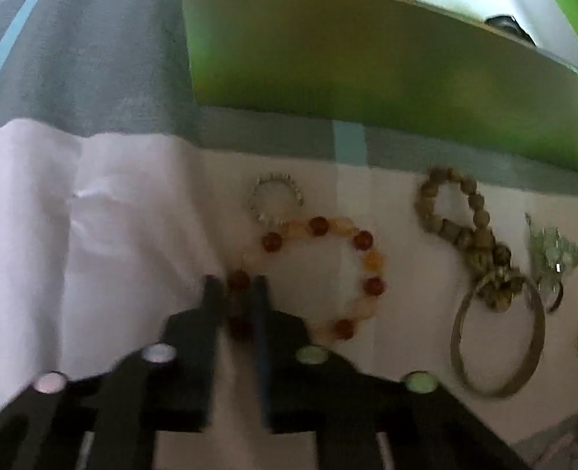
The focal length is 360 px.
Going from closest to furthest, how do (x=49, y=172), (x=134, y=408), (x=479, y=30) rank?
(x=134, y=408)
(x=479, y=30)
(x=49, y=172)

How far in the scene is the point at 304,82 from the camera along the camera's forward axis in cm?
13.1

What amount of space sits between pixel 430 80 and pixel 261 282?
10.0 cm

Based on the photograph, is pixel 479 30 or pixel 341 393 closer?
pixel 341 393

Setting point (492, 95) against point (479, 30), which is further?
point (492, 95)

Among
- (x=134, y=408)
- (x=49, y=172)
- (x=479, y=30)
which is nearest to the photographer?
(x=134, y=408)

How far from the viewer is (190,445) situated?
0.109 meters

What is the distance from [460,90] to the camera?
0.126 meters

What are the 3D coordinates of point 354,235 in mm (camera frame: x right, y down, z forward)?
(26, 1, 142)

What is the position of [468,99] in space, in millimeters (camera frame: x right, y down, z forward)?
(80, -55, 132)

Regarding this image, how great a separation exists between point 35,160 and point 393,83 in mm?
152

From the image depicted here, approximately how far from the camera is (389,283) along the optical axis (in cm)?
13.9

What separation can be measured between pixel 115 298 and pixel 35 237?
0.140ft

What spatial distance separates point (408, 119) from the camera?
0.494ft

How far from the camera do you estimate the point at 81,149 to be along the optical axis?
129mm

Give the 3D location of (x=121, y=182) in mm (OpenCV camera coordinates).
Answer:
(-65, -20, 127)

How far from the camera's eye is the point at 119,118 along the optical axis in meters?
0.135

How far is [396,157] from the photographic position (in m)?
0.156

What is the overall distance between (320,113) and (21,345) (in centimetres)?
15.9

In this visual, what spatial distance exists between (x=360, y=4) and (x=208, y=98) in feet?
0.253

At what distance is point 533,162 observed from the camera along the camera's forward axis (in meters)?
0.174

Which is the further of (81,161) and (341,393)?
(81,161)

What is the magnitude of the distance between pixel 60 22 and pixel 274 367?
206 millimetres
